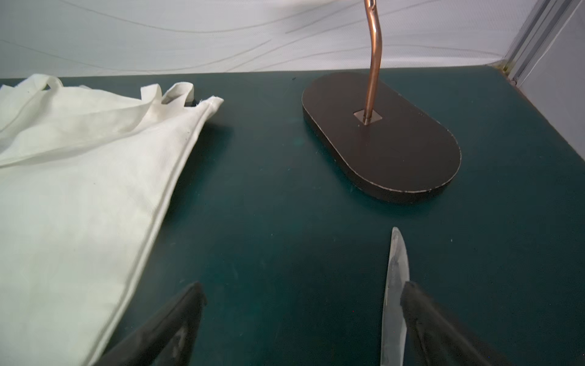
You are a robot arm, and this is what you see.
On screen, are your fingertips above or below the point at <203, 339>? In the shot, the fingertips are above the point at <203, 339>.
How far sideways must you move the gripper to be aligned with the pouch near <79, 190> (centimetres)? That's 20.9 centimetres to the left.
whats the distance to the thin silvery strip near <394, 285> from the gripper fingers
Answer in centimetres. Distance is 10.4 centimetres.
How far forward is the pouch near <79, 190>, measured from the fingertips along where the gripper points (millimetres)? 108 millimetres in the pointing direction.
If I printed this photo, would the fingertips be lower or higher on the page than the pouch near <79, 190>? In the photo, the fingertips appear lower than the pouch near <79, 190>.
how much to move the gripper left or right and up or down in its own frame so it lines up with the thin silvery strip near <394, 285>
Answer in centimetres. Move 7.6 centimetres to the right and 5.3 centimetres down.
